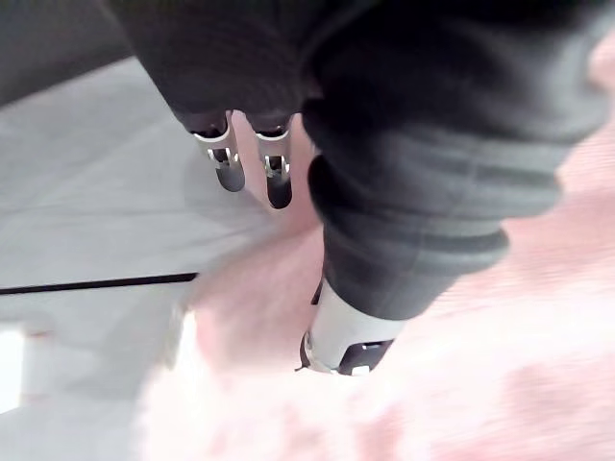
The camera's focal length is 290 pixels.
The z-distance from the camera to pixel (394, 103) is 5 centimetres.
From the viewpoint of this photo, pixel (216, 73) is 7 centimetres away.
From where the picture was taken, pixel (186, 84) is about 8 centimetres away.
